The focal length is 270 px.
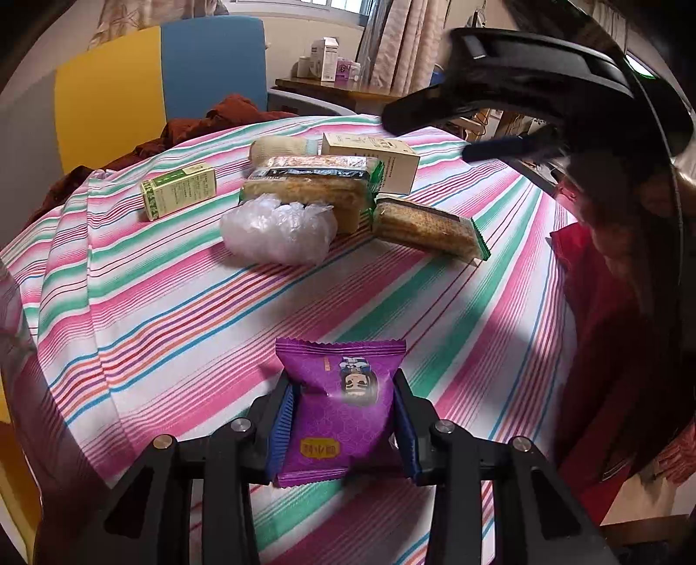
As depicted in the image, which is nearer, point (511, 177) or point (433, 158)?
point (433, 158)

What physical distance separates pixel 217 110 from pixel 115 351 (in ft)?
1.478

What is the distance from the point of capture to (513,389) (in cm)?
14.0

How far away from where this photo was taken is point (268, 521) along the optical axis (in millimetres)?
80

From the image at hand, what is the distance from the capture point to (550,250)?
0.271 m

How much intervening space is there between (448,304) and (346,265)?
77mm

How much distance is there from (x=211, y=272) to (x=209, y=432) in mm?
105

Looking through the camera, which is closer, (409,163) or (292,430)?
(292,430)

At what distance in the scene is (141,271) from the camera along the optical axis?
0.499 feet

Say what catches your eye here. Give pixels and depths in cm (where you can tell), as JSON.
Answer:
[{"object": "wooden desk", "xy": [339, 87], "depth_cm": 75.0}, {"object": "rust-red cloth", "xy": [209, 126], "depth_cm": 36.1}, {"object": "striped tablecloth", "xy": [173, 304], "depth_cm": 14.2}, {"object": "small green box", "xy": [178, 191], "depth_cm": 19.2}, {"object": "beige roll", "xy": [278, 150], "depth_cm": 23.6}, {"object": "clear plastic bag", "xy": [278, 226]}]

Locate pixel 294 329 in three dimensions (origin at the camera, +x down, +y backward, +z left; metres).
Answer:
(0.014, -0.146, 0.026)

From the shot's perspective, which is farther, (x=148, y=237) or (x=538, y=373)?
(x=148, y=237)

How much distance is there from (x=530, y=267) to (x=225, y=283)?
28.2cm

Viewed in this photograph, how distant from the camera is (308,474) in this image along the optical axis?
91 millimetres

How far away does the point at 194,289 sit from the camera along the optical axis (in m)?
0.152

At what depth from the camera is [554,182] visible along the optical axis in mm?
1635

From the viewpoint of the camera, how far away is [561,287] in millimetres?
221

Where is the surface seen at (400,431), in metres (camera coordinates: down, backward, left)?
(0.046, -0.087, -0.021)
